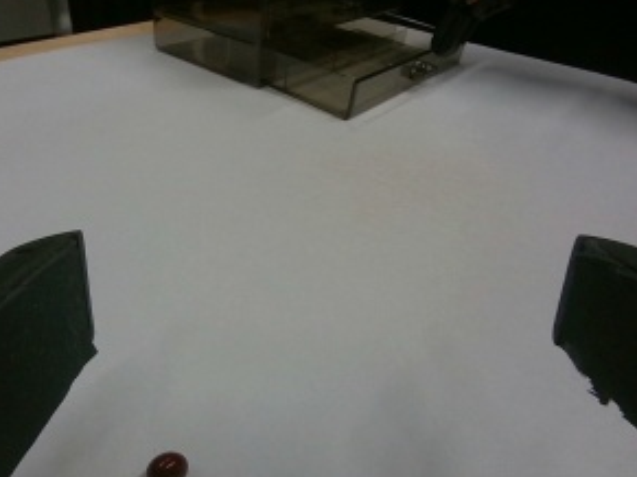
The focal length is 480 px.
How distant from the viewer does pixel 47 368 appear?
0.235 ft

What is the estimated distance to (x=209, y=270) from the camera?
21.0cm

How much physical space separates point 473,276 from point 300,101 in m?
0.21

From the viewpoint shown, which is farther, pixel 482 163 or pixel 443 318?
pixel 482 163

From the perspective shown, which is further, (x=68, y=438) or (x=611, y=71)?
(x=611, y=71)

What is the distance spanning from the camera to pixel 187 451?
14.4 cm

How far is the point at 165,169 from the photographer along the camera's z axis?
27.1cm

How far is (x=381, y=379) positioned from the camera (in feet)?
0.58

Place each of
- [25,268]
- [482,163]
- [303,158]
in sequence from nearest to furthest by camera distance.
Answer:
1. [25,268]
2. [303,158]
3. [482,163]

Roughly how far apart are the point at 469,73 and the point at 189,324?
0.42 metres

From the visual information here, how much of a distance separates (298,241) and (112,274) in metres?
0.09

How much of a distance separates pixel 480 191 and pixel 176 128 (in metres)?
0.20

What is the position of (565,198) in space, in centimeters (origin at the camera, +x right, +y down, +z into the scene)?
(15.2, -2.5, 30.5)

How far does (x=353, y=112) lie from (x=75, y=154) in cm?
19.9

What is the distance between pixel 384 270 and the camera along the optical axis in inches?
8.93

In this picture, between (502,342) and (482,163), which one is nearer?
(502,342)

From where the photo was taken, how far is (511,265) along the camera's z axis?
24.3cm

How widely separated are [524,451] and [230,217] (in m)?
0.16

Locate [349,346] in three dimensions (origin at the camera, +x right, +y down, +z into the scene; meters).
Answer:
(0.011, 0.042, 0.187)

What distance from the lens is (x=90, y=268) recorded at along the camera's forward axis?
19.9cm

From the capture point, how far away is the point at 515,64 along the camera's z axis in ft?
1.74

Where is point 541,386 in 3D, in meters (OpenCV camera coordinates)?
(0.084, 0.056, 0.187)

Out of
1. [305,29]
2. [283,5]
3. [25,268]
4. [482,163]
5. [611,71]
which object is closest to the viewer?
[25,268]
